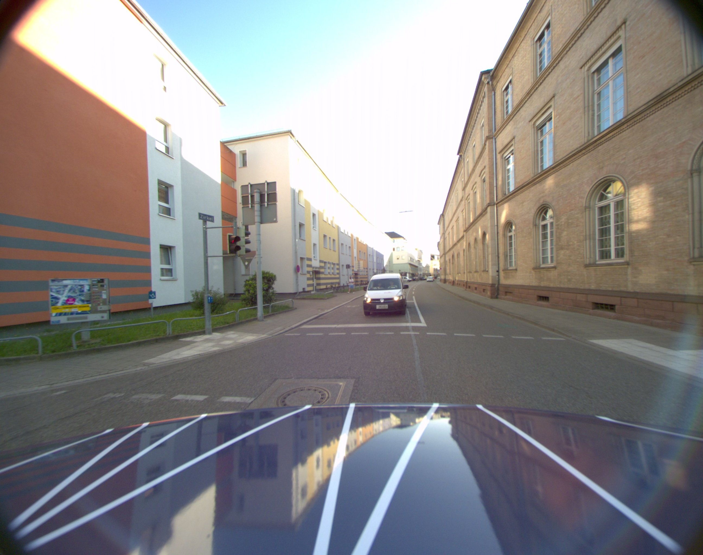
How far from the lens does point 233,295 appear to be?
19.4m

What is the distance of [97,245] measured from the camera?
26.9ft

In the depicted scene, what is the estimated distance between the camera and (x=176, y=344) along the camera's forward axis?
6796 mm

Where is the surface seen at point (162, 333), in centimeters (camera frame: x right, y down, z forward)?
(-562, 155, 727)

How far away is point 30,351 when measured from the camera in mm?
5640

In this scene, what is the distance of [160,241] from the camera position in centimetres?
1055

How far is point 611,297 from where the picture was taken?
25.6 feet

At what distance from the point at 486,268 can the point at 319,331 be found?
14.4m

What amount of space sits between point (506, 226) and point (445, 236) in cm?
3705

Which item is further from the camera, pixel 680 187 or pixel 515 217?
pixel 515 217

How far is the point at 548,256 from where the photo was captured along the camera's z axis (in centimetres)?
1129

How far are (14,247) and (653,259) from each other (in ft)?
55.0

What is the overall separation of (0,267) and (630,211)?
16.9 meters

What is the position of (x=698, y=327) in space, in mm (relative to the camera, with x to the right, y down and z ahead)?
(7859, 1066, 5608)

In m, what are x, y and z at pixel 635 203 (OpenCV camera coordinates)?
(8.06, -2.20, 7.05)

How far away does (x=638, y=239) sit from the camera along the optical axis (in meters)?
6.99

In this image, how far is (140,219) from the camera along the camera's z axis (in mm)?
9713

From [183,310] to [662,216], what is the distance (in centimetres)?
1730

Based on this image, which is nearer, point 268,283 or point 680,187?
point 680,187

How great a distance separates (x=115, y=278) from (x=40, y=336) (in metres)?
2.46

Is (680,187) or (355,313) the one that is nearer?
(680,187)

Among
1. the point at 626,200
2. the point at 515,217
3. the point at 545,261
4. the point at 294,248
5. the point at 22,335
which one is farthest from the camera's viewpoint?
the point at 294,248

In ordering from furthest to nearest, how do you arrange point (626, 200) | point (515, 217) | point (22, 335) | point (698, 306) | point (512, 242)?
point (512, 242)
point (515, 217)
point (626, 200)
point (22, 335)
point (698, 306)
